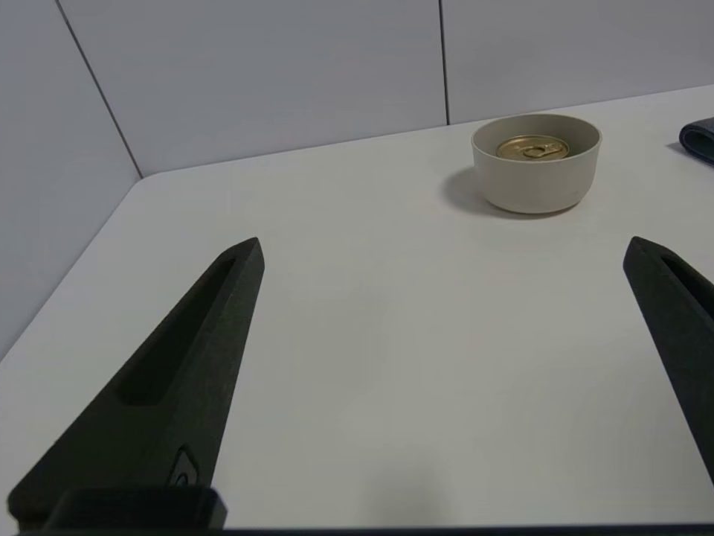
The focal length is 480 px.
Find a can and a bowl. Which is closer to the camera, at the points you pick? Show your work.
Can: pixel (532, 146), depth ≈ 46.1 cm
Bowl: pixel (536, 186), depth ≈ 40.0 cm
Compare the depths: 40.0 < 46.1
Answer: bowl
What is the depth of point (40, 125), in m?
0.44
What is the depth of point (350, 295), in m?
0.37
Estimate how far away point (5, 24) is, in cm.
41.7
